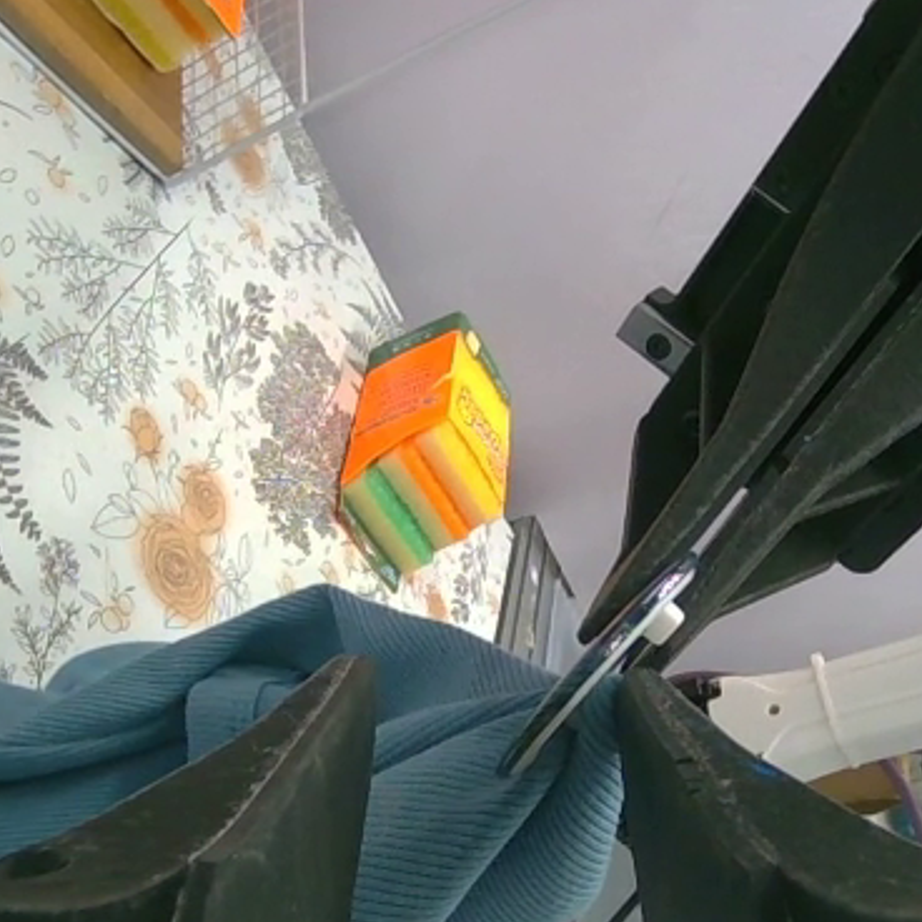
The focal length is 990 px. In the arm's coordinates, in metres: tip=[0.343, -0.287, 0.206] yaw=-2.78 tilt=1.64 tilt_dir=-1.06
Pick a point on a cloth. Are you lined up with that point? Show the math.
Cloth: at (479, 860)
Where the gripper would land, going straight down: left of the image
Offset right in the image ≈ 0.021 m
Offset up in the image ≈ -0.016 m
Image right, in the arm's axes = (cos(yaw), sin(yaw)) = (cos(-2.78), sin(-2.78)) = (-0.935, -0.354)
Image up, in the arm's axes = (-sin(yaw), cos(yaw)) = (0.354, -0.935)
Move = offset right * image right + offset up * image up = 0.021 * (-0.935, -0.354) + (-0.016) * (0.354, -0.935) = (-0.025, 0.008) m
Target = tip + move = (0.343, -0.287) + (-0.025, 0.008) = (0.318, -0.279) m
Distance to move = sqrt((-0.025)^2 + 0.008^2) = 0.026 m
Lined up (within 0.02 m)? 0.026 >= 0.02, so no
